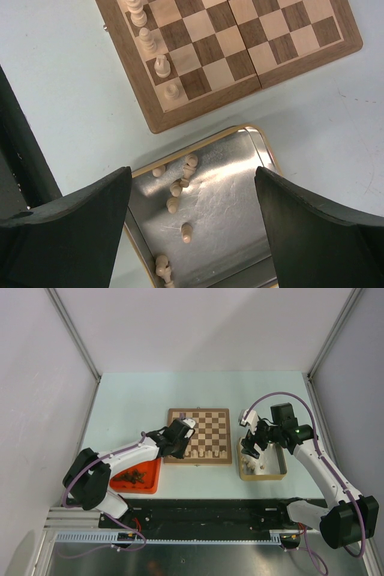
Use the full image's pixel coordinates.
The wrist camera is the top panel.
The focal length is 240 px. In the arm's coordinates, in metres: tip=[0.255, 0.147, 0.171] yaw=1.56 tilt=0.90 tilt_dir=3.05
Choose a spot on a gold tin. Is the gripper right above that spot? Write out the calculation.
Gold tin: at (198, 144)
Where the gripper would land: (183, 159)
Error right in the image ≈ 0.015 m
Error up in the image ≈ 0.018 m
Image right, in the arm's axes = (cos(yaw), sin(yaw)) = (cos(1.56), sin(1.56)) = (0.011, 1.000)
Image up, in the arm's axes = (-sin(yaw), cos(yaw)) = (-1.000, 0.011)
Move = error right · image right + error up · image up = 0.015 · (0.011, 1.000) + 0.018 · (-1.000, 0.011) = (-0.018, 0.015) m
Goal = tip + move = (0.255, 0.147) + (-0.018, 0.015) = (0.237, 0.162) m
Length of the move = √((-0.018)² + 0.015²) = 0.023 m
Lined up (within 0.02 m)? 0.023 ≥ 0.02, so no
